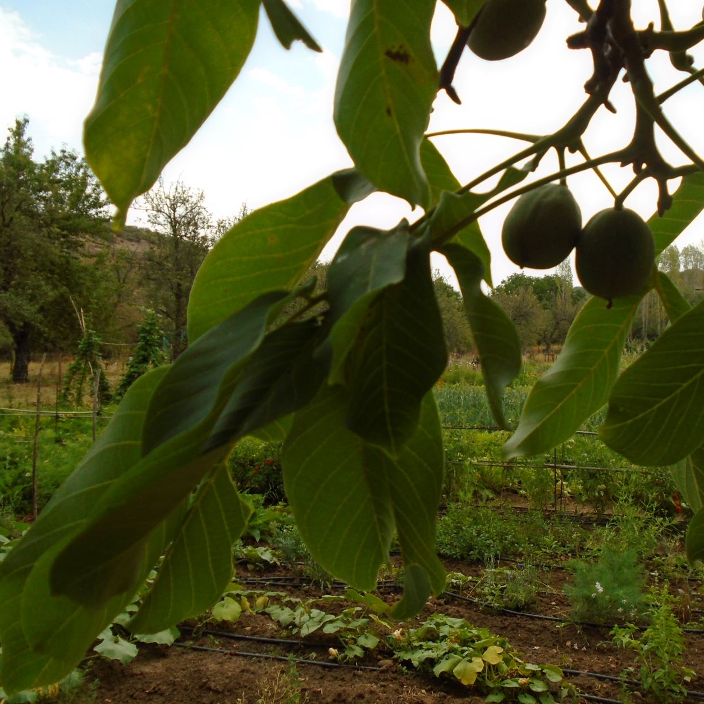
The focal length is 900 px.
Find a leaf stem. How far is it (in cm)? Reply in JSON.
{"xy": [487, 131], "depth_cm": 48.8}
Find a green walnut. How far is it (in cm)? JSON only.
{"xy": [615, 254], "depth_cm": 43.9}
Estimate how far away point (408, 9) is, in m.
0.34
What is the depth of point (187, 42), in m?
0.37
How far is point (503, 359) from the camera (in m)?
0.36
